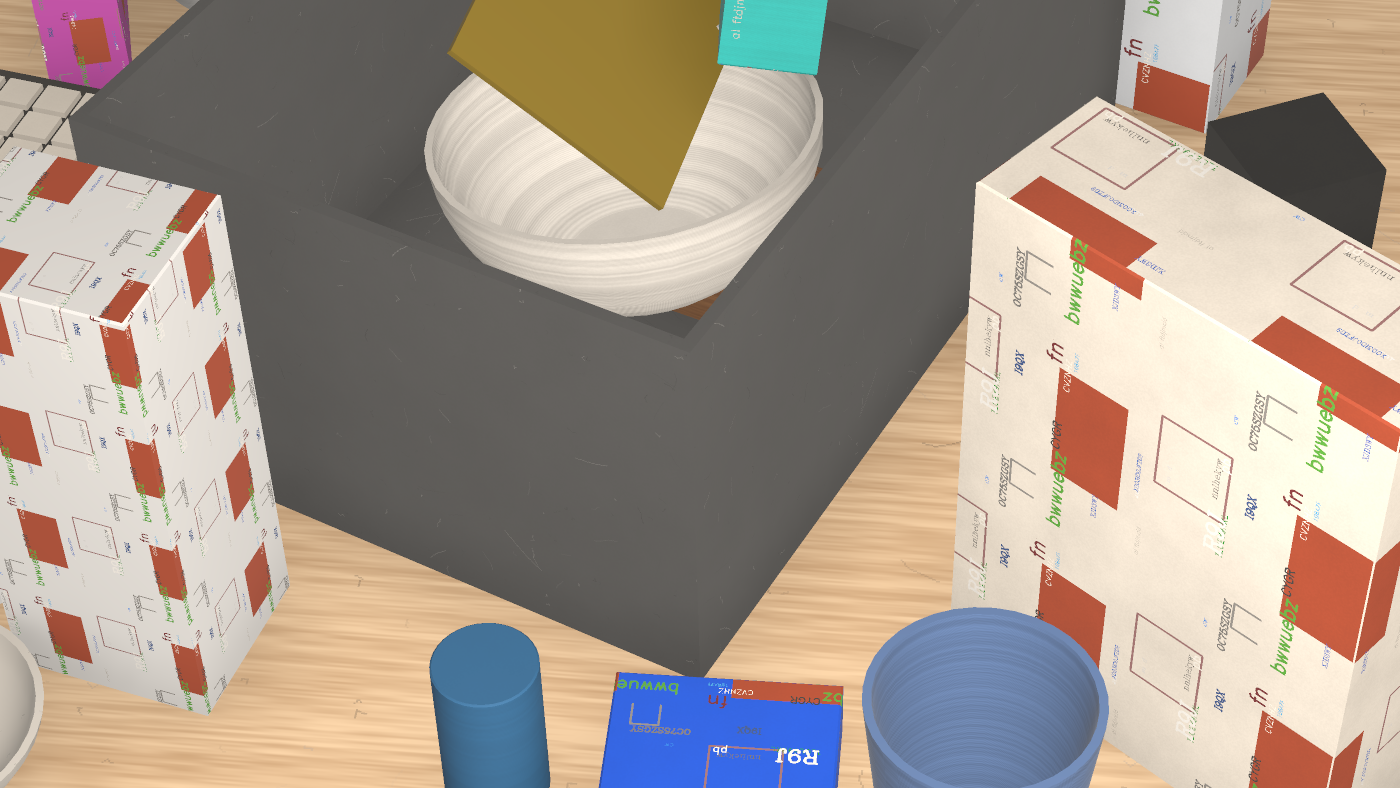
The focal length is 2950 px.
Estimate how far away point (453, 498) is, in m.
1.101
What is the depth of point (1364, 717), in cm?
97.8
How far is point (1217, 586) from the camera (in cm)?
97.4
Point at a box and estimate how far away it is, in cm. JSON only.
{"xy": [129, 435], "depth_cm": 98.8}
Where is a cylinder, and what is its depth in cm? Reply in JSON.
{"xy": [489, 709], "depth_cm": 100.5}
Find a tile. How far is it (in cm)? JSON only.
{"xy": [603, 76], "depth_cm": 114.8}
